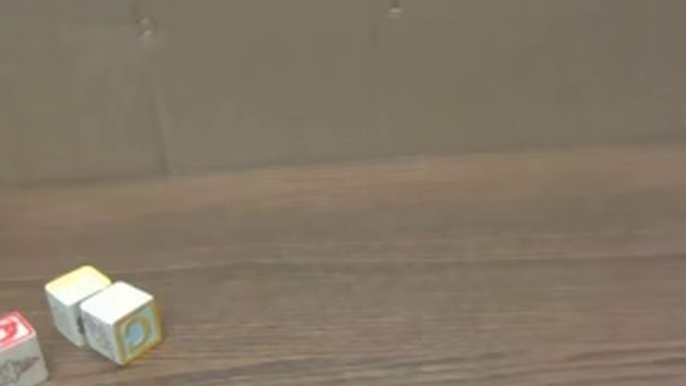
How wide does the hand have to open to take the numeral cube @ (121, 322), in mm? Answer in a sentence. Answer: The width of the numeral cube @ (121, 322) is 39 mm.
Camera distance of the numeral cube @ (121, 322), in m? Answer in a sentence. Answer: From the viewpoint of this photo, the numeral cube @ (121, 322) is 0.412 m away.
